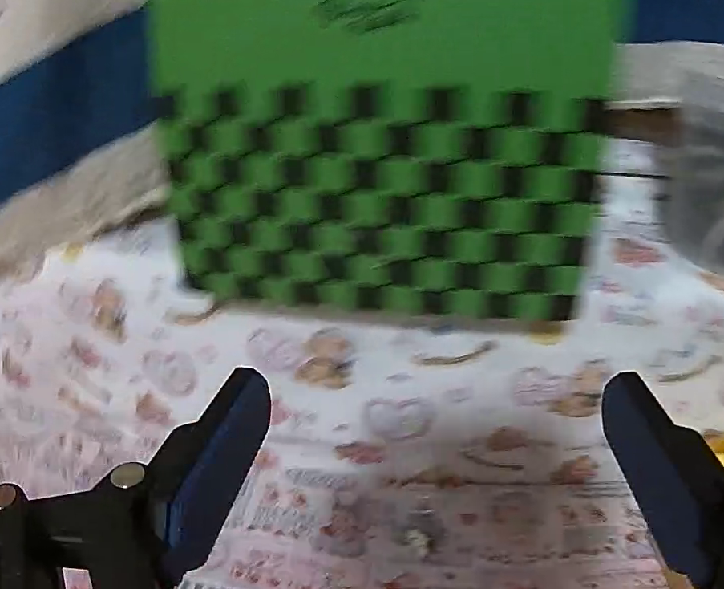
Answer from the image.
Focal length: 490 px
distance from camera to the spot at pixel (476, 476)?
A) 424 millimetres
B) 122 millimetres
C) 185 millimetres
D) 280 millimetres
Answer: D
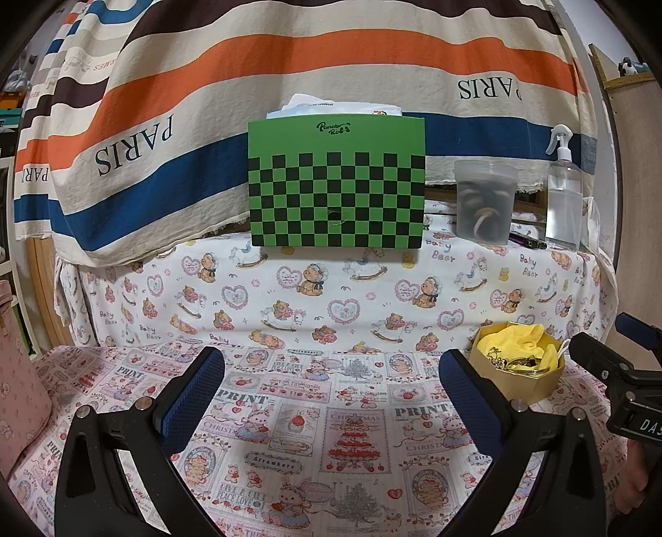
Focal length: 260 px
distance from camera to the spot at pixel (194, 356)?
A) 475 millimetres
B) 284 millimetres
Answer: B
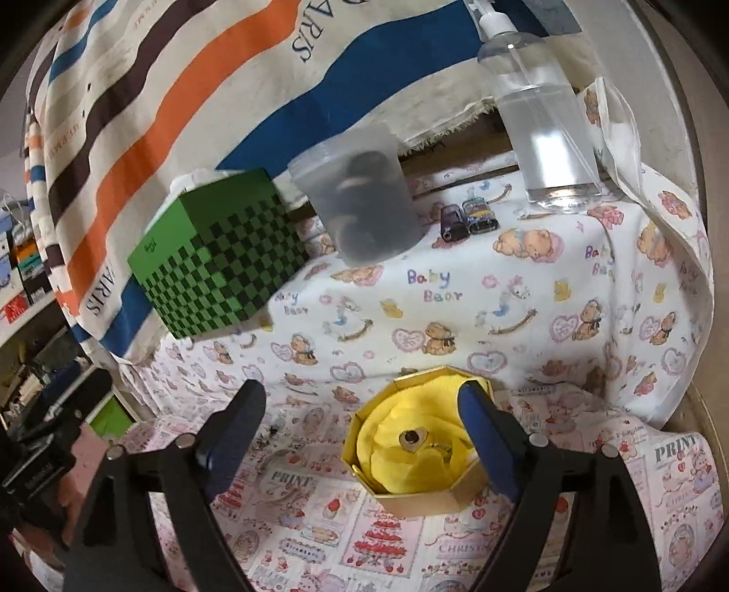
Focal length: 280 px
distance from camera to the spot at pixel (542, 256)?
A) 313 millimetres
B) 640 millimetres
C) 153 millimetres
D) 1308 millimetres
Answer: C
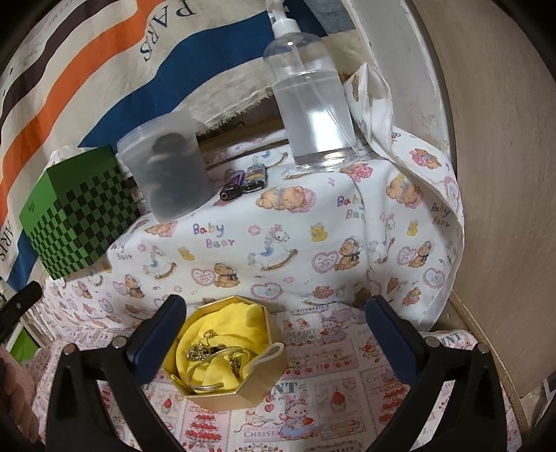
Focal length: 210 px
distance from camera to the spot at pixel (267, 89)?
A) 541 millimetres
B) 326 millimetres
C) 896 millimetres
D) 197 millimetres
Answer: D
